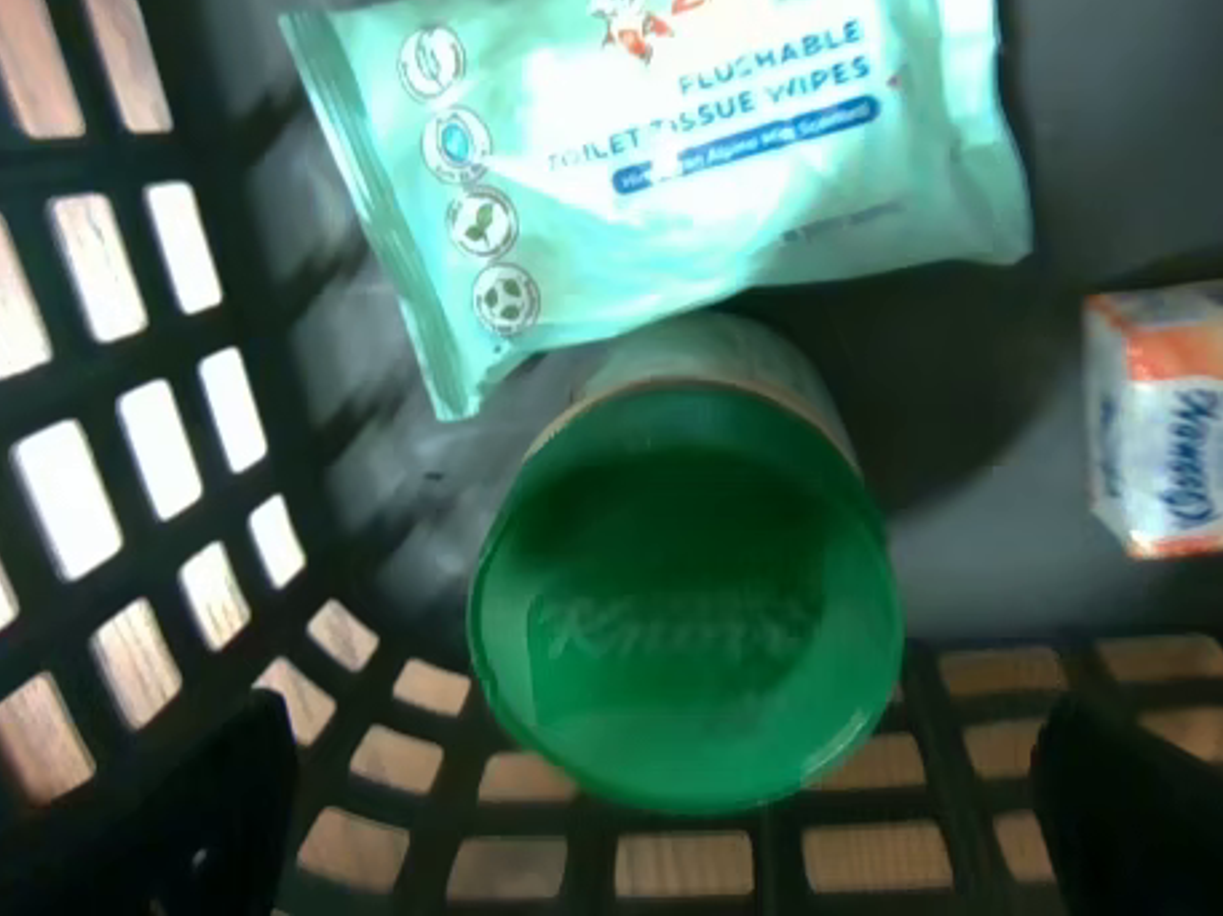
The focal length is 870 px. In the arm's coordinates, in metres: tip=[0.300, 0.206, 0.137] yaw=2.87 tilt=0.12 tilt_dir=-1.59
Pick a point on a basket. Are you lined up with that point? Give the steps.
Basket: at (95, 555)
Spot straight below the gripper: (657, 585)
Gap right in the image ≈ -0.098 m
Gap up in the image ≈ -0.007 m (as if seen from straight overhead; perspective puts the point's pixel above the landing spot)
Image right, in the arm's axes = (cos(yaw), sin(yaw)) = (cos(2.87), sin(2.87)) = (-0.963, 0.268)
Image up, in the arm's axes = (-sin(yaw), cos(yaw)) = (-0.268, -0.963)
Move = gap right × image right + gap up × image up = -0.098 × (-0.963, 0.268) + (-0.007) × (-0.268, -0.963) = (0.096, -0.020) m
Goal = tip + move = (0.300, 0.206) + (0.096, -0.020) = (0.396, 0.186) m
Distance to move = √(0.096² + (-0.020)²) = 0.098 m
Lined up (within 0.02 m)? 0.098 ≥ 0.02, so no
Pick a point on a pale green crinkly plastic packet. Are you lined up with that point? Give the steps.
Pale green crinkly plastic packet: at (640, 135)
Spot straight below the gripper: (657, 585)
Gap right in the image ≈ -0.006 m
Gap up in the image ≈ 0.063 m
Image right, in the arm's axes = (cos(yaw), sin(yaw)) = (cos(2.87), sin(2.87)) = (-0.963, 0.268)
Image up, in the arm's axes = (-sin(yaw), cos(yaw)) = (-0.268, -0.963)
Move = gap right × image right + gap up × image up = -0.006 × (-0.963, 0.268) + 0.063 × (-0.268, -0.963) = (-0.011, -0.062) m
Goal = tip + move = (0.300, 0.206) + (-0.011, -0.062) = (0.289, 0.144) m
Distance to move = √((-0.011)² + (-0.062)²) = 0.063 m
Lined up (within 0.02 m)? 0.063 ≥ 0.02, so no
